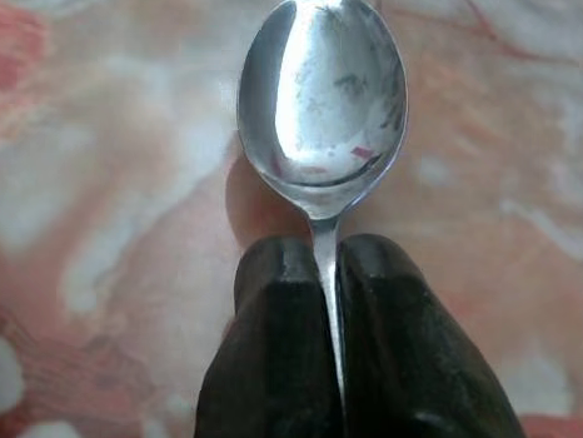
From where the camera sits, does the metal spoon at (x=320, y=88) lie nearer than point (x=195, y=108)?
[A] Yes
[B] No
A
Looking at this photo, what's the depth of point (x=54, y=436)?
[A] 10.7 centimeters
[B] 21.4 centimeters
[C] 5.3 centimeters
A
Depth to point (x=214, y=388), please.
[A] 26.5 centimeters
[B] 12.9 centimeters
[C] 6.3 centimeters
C
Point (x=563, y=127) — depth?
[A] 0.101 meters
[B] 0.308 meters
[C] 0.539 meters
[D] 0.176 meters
D
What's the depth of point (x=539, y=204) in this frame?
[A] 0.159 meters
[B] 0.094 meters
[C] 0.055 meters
A
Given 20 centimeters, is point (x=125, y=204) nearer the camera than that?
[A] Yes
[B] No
A
